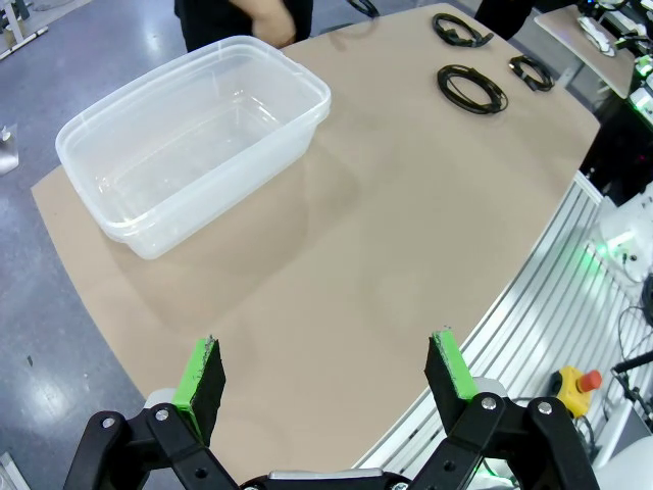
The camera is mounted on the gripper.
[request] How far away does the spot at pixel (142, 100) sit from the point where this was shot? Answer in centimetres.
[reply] 44 cm
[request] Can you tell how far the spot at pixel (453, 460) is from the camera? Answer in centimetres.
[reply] 7 cm
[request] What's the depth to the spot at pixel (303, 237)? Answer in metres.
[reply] 0.49 m
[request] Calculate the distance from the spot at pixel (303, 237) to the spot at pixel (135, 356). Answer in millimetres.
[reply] 262 mm
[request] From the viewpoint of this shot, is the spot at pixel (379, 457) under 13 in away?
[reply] Nope
